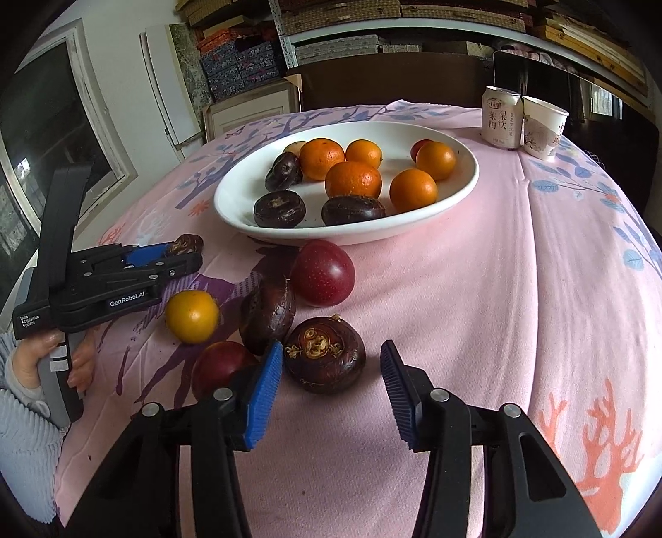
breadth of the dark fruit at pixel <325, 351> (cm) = 3.8
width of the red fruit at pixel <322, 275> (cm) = 3.6
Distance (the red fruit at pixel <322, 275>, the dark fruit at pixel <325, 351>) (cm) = 4.4
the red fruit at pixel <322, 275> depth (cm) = 13.7
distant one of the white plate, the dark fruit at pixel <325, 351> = white plate
